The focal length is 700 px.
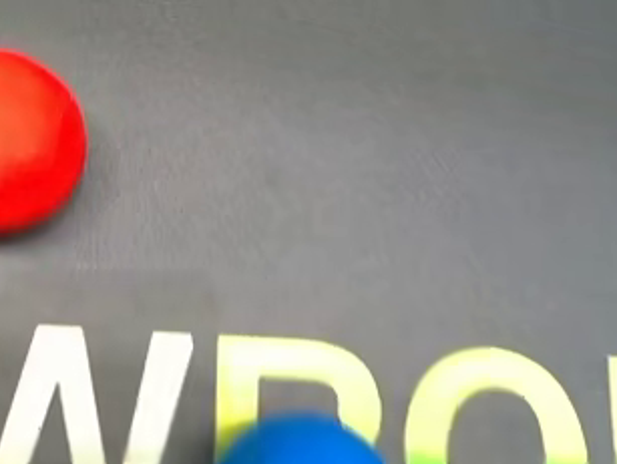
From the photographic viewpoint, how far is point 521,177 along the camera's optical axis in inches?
8.10

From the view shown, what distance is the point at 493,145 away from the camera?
0.678 feet

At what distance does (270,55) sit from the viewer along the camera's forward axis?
198 mm

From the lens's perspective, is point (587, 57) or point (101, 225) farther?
point (587, 57)

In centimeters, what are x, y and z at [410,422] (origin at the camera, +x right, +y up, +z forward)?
(2.5, -4.7, 17.6)

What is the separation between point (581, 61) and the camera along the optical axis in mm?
224

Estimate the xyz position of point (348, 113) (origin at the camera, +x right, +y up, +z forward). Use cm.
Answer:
(1.1, 3.3, 19.8)

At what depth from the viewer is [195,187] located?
7.04 inches

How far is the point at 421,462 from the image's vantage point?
0.17 metres

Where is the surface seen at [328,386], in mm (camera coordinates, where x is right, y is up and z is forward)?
(5, -38, 173)

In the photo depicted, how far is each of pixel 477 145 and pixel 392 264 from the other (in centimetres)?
4.5

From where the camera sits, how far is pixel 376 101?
0.662 ft

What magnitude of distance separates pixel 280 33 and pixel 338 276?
0.07 meters

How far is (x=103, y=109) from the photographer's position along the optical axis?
178 mm

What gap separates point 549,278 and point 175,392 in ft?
0.34

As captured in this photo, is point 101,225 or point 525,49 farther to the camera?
point 525,49

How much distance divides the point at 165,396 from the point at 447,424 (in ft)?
0.23

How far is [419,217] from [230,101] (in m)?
0.06

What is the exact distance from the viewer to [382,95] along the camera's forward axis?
0.20 m

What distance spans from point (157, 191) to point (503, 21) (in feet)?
0.39
